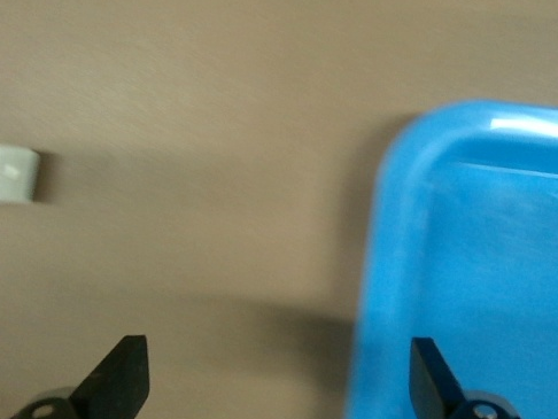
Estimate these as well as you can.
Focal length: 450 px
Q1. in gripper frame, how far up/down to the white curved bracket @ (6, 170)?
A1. up 69 millimeters

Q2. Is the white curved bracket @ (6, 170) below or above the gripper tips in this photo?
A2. above

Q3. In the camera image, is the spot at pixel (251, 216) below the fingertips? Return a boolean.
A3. false

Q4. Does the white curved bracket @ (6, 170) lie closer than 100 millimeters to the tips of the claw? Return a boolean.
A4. false

